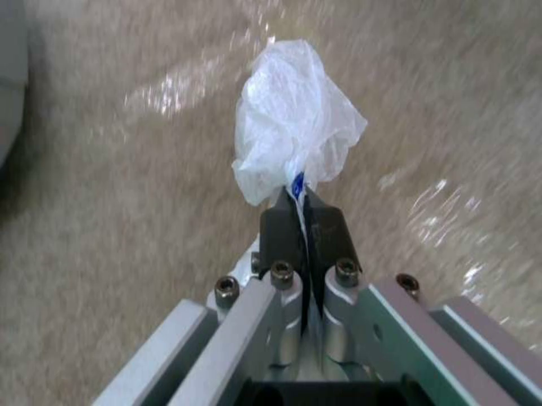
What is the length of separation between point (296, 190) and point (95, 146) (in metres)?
0.172

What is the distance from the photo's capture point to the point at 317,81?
15.1cm

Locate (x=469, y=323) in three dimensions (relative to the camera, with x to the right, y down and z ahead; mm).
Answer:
(52, 24, 73)

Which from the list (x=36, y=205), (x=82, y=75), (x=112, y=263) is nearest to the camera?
(x=112, y=263)

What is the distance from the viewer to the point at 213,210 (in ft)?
0.598

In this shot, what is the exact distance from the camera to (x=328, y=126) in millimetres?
149

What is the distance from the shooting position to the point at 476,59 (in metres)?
0.213

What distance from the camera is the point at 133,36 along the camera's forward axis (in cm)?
26.5

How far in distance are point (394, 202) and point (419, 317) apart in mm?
111

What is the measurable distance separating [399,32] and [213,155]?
176 mm

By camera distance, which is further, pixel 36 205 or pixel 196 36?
pixel 196 36

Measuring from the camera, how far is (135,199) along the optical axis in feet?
0.629

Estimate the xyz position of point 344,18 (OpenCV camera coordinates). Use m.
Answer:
(0.064, -0.125, 0.246)

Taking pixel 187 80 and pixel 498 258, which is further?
pixel 187 80

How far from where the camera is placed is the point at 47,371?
5.97 inches

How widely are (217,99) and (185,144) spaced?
40mm

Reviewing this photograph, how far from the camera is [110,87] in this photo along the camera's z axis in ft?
0.784
